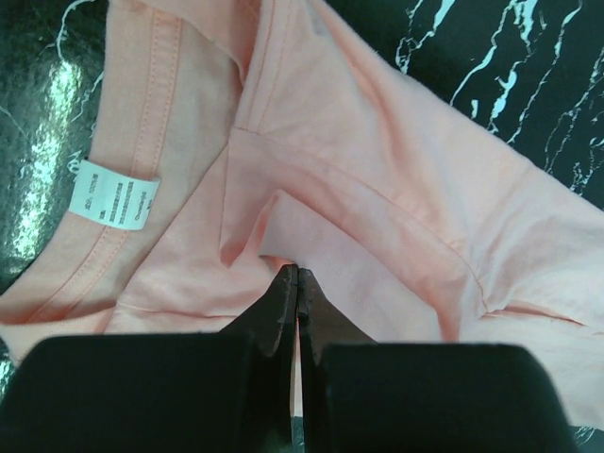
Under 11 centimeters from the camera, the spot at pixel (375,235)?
no

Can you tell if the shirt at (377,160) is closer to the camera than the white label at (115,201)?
no

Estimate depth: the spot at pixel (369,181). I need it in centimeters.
Approximately 19.5 centimeters.

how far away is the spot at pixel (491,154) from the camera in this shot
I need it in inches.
Depth: 8.8 inches.

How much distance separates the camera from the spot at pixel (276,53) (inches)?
Maybe 5.8 inches.

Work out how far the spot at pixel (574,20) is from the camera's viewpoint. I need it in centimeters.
Close to 22.6 centimeters.

